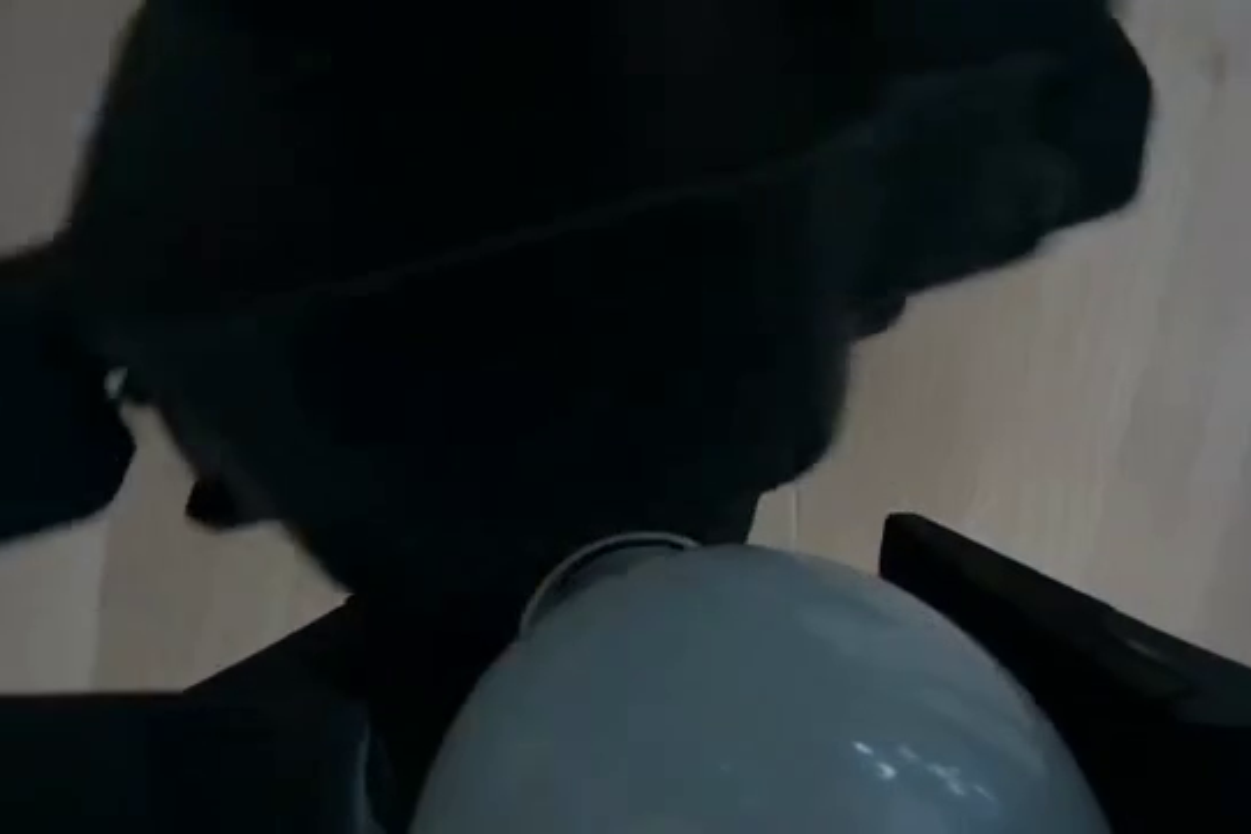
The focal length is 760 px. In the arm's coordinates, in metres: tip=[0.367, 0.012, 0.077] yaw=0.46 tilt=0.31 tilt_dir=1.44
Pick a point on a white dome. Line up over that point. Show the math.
White dome: at (756, 682)
Spot straight below the gripper: (705, 549)
Offset right in the picture ~ -0.009 m (measured parallel to the ground, though from here the point appears right of the landing spot)
Offset up in the picture ~ 0.002 m
Picture right, in the arm's axes = (cos(yaw), sin(yaw)) = (cos(0.46), sin(0.46)) = (0.896, 0.444)
Picture up, in the arm's axes = (-sin(yaw), cos(yaw)) = (-0.444, 0.896)
Move = offset right * picture right + offset up * picture up = -0.009 * (0.896, 0.444) + 0.002 * (-0.444, 0.896) = (-0.009, -0.002) m
Target = tip + move = (0.367, 0.012) + (-0.009, -0.002) = (0.358, 0.010) m
Length of the move = sqrt((-0.009)**2 + (-0.002)**2) = 0.009 m
Lined up before moving (within 0.02 m)? 0.009 < 0.02, so yes
